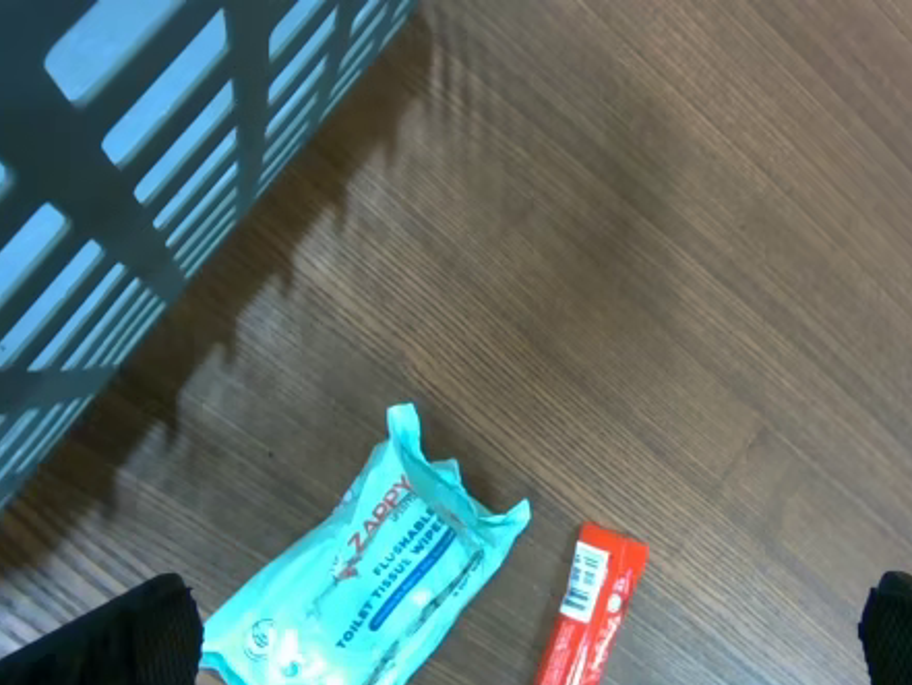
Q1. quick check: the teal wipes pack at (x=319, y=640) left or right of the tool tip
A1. left

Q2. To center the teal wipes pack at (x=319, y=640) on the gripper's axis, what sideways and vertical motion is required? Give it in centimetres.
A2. left by 7.8 cm and down by 12.3 cm

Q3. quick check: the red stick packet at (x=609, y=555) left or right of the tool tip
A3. right

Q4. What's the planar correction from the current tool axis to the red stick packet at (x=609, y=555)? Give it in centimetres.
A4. right by 3.4 cm and down by 14.0 cm

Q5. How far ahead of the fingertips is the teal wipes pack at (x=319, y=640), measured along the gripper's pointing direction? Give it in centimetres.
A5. 10.6 cm

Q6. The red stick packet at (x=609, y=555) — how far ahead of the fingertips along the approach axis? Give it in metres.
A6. 0.171 m

